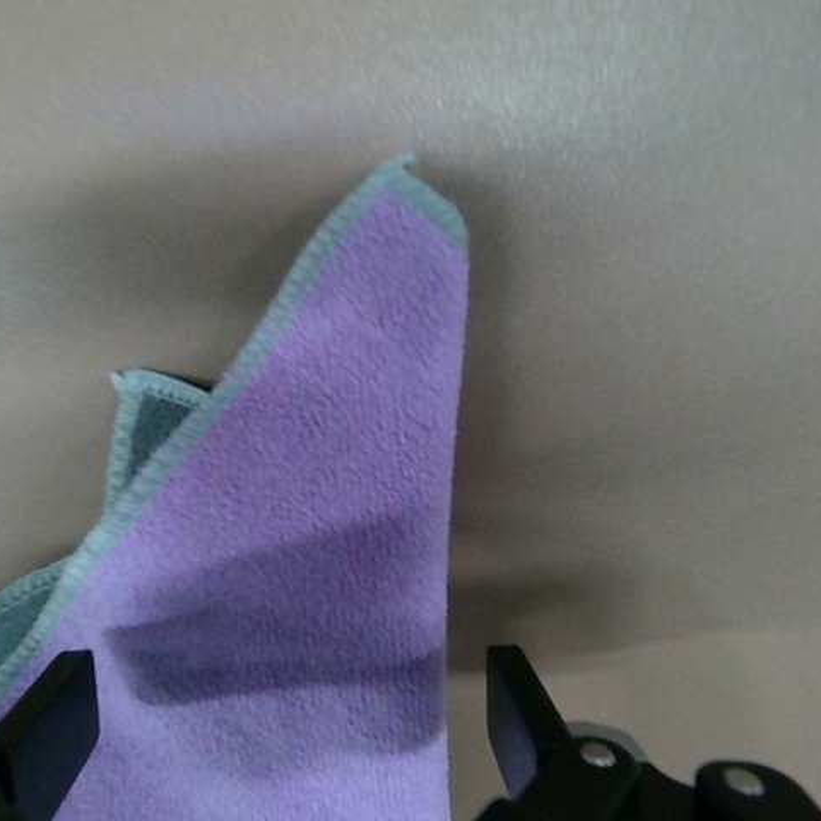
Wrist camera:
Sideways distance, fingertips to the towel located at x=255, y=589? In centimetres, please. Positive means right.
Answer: -0.7
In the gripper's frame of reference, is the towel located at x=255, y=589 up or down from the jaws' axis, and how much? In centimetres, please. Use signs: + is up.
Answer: +2.3
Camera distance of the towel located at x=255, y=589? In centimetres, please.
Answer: 14.5
